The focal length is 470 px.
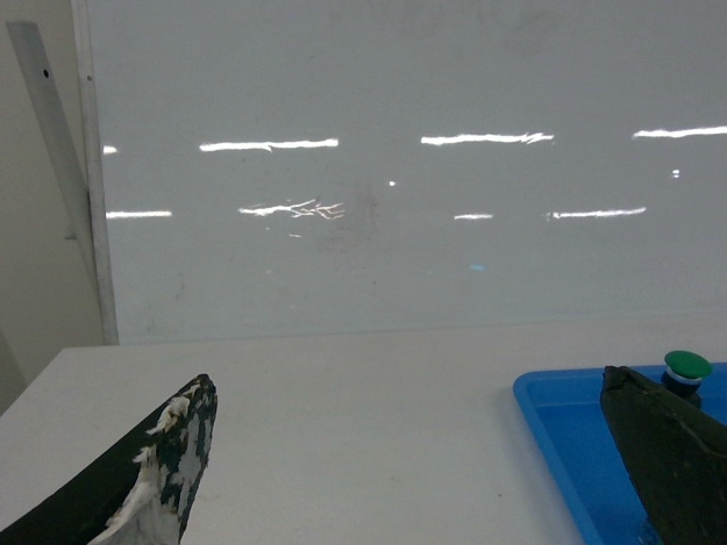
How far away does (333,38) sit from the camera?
0.609 m

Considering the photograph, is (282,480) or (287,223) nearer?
(282,480)

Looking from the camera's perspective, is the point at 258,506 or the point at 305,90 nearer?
the point at 258,506

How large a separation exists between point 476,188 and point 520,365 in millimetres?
240

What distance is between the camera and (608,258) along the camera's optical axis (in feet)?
2.168

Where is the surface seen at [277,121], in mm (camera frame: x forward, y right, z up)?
(620, -111, 196)

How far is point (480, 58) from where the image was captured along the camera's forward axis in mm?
617

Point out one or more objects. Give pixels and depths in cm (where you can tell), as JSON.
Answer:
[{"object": "green button", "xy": [688, 367], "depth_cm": 42.5}, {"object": "shallow blue tray", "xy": [560, 429]}]

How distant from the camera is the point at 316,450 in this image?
0.463 meters

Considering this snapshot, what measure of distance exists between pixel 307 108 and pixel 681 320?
586mm

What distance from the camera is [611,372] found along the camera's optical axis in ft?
0.326

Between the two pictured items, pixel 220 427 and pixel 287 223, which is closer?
pixel 220 427

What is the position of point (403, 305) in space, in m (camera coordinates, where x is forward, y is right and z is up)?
(0.655, 0.055, -0.046)

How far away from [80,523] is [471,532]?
383mm

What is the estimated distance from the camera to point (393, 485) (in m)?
0.421

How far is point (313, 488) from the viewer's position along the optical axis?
16.66 inches

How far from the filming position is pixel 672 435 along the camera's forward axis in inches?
3.12

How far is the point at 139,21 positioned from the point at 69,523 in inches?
26.96
